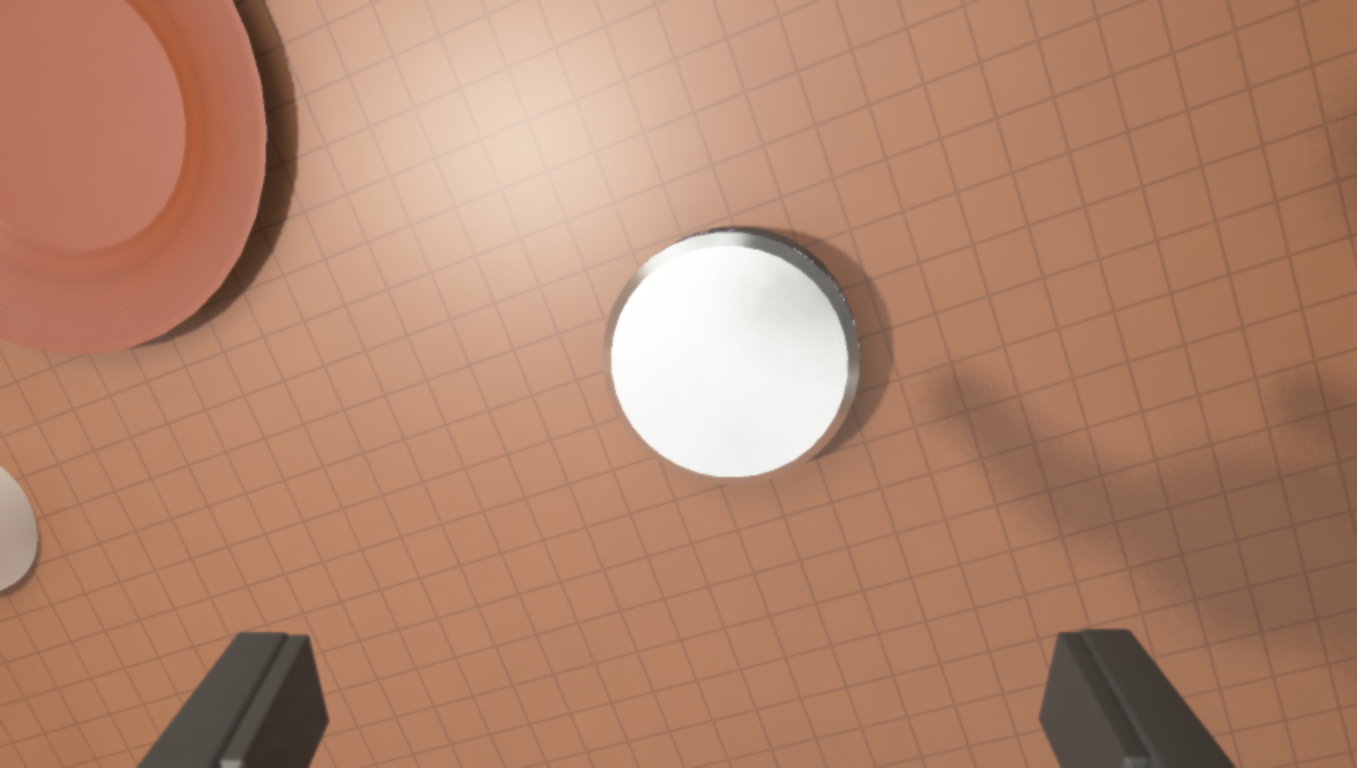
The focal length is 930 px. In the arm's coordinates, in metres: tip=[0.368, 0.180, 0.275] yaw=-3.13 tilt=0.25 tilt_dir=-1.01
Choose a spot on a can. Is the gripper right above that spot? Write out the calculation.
Can: at (732, 356)
Going straight down, the gripper lands at: (763, 342)
Offset right in the image ≈ -0.010 m
Offset up in the image ≈ -0.005 m
Image right, in the arm's axes = (cos(yaw), sin(yaw)) = (cos(-3.13), sin(-3.13)) = (-1.000, -0.012)
Image up, in the arm's axes = (-sin(yaw), cos(yaw)) = (0.012, -1.000)
Move = offset right * image right + offset up * image up = -0.010 * (-1.000, -0.012) + (-0.005) * (0.012, -1.000) = (0.010, 0.005) m
Target = tip + move = (0.368, 0.180) + (0.010, 0.005) = (0.378, 0.185) m
Length of the move = sqrt(0.010^2 + 0.005^2) = 0.011 m
Lined up (within 0.02 m)? 0.011 < 0.02, so yes
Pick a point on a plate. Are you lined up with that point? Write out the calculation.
Plate: at (122, 165)
Going straight down, the gripper lands at: (763, 342)
Offset right in the image ≈ -0.241 m
Offset up in the image ≈ 0.055 m
Image right, in the arm's axes = (cos(yaw), sin(yaw)) = (cos(-3.13), sin(-3.13)) = (-1.000, -0.012)
Image up, in the arm's axes = (-sin(yaw), cos(yaw)) = (0.012, -1.000)
Move = offset right * image right + offset up * image up = -0.241 * (-1.000, -0.012) + 0.055 * (0.012, -1.000) = (0.242, -0.052) m
Target = tip + move = (0.368, 0.180) + (0.242, -0.052) = (0.610, 0.128) m
Length of the move = sqrt(0.242^2 + (-0.052)^2) = 0.248 m
Lined up (within 0.02 m)? 0.248 >= 0.02, so no
